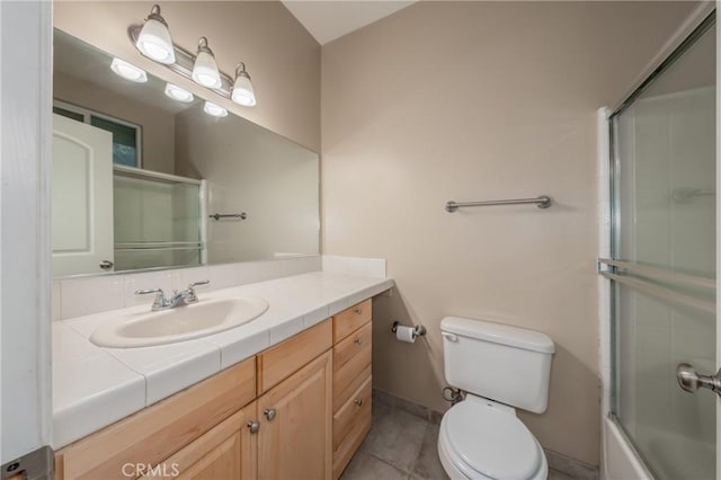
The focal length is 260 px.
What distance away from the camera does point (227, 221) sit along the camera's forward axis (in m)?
1.30

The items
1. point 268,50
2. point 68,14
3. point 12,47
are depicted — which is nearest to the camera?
point 12,47

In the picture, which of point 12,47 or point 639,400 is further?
point 639,400

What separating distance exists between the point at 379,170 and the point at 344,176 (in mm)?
269

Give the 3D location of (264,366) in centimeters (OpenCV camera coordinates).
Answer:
(-28, 37, 74)

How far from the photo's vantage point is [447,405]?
4.85ft

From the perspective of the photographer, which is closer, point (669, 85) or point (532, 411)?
point (669, 85)

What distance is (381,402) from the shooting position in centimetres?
165

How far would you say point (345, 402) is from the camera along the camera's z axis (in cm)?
115

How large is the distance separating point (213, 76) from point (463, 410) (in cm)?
182

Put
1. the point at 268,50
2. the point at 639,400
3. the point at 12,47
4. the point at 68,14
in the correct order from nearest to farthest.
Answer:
the point at 12,47 < the point at 68,14 < the point at 639,400 < the point at 268,50

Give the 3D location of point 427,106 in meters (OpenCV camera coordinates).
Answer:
(0.39, -0.78, 1.51)

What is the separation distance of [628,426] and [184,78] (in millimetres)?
2341

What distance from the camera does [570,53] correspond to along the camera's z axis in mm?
1183

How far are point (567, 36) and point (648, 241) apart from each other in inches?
38.5

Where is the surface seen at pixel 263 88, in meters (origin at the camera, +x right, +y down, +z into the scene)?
(-0.55, -0.86, 1.46)

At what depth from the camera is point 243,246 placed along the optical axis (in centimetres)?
139

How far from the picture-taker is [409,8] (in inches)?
61.1

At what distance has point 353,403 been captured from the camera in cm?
121

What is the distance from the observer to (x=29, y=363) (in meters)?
0.31

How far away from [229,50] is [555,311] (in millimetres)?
2034

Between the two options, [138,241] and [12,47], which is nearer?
[12,47]

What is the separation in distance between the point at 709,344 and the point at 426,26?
6.05 ft
